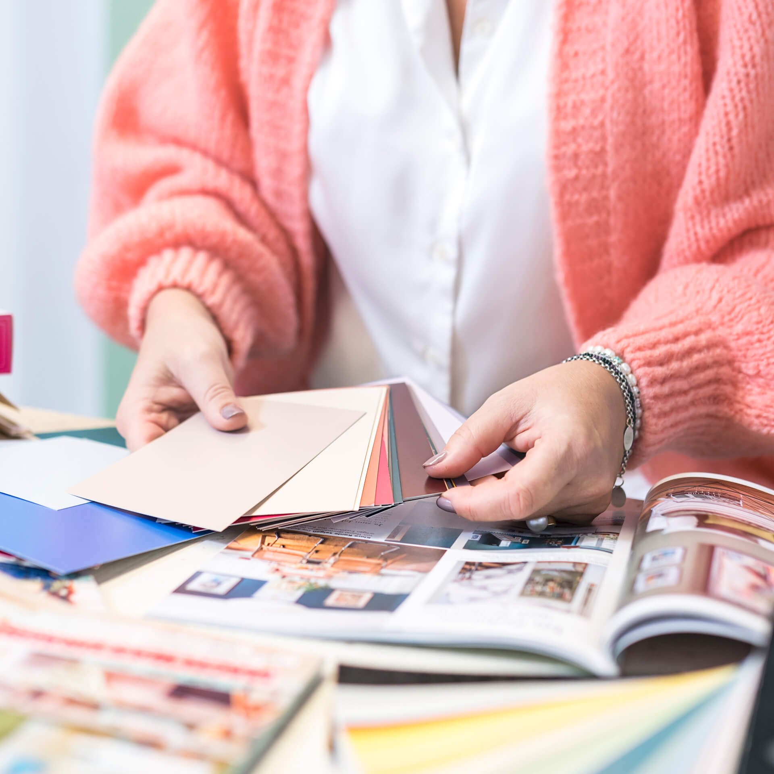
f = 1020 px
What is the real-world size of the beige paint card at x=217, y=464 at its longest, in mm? About 138 mm
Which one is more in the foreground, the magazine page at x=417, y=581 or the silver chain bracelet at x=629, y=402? The magazine page
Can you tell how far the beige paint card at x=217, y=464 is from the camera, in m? About 0.471 m
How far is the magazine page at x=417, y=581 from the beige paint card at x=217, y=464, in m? About 0.120 m
